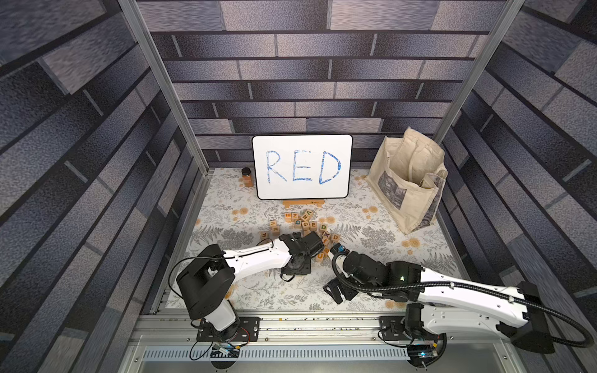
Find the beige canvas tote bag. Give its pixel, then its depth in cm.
(406, 174), 105.4 cm
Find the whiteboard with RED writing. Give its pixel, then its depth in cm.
(287, 167), 97.9 cm
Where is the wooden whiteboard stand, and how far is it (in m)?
(287, 202), 1.058 m
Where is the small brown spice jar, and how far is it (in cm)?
(247, 177), 110.1 cm
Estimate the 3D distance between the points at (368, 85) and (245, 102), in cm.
52.8
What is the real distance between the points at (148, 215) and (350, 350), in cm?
83.2
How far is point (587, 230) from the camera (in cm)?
53.2
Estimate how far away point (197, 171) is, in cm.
122.2
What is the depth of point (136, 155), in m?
0.757
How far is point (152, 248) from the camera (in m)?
0.839
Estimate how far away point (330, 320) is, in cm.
79.0
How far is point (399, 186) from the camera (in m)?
0.866
